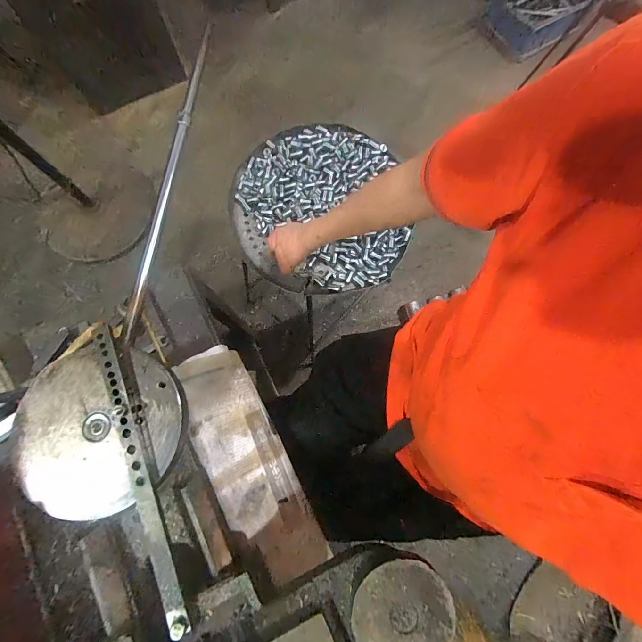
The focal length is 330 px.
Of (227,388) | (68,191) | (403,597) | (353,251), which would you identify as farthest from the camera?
(68,191)

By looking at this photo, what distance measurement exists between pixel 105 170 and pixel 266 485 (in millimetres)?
1580

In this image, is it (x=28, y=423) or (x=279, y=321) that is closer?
(x=28, y=423)

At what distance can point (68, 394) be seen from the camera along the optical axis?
1.298ft

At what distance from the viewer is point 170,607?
336mm

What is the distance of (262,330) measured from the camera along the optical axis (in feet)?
4.221

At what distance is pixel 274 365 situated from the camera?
4.148ft

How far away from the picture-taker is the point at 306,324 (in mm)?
1313

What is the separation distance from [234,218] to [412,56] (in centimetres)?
163.5

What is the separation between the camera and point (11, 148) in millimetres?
1028

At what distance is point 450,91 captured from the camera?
169.6 centimetres

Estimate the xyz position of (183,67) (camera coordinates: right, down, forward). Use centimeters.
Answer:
(-63.9, -117.9, 153.5)

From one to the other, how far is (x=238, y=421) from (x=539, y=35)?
2.268 meters

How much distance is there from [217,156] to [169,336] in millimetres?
1622

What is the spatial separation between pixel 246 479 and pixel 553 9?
2.390 metres

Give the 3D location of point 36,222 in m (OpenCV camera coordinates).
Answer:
(-1.009, -0.349, 1.170)

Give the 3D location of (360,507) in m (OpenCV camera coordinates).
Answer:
(0.069, 0.321, 0.568)

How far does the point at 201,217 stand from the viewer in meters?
1.393

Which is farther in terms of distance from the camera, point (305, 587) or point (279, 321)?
point (279, 321)

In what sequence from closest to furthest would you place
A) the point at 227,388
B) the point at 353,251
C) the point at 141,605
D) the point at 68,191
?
the point at 141,605, the point at 227,388, the point at 353,251, the point at 68,191

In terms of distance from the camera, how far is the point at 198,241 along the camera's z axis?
1.371m

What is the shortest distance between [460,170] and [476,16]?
1.899 m

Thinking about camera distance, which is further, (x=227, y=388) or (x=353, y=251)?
(x=353, y=251)
